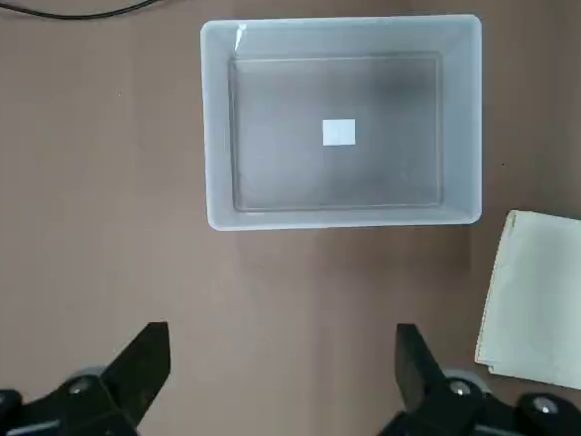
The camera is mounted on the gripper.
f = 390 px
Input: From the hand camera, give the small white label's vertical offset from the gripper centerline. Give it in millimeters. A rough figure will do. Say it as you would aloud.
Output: One hundred three millimetres up.
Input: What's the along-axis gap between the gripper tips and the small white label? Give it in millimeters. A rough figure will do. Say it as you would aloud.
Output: Four hundred nine millimetres.
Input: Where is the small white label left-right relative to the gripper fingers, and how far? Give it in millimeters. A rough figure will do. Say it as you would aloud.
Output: Fifty millimetres right.
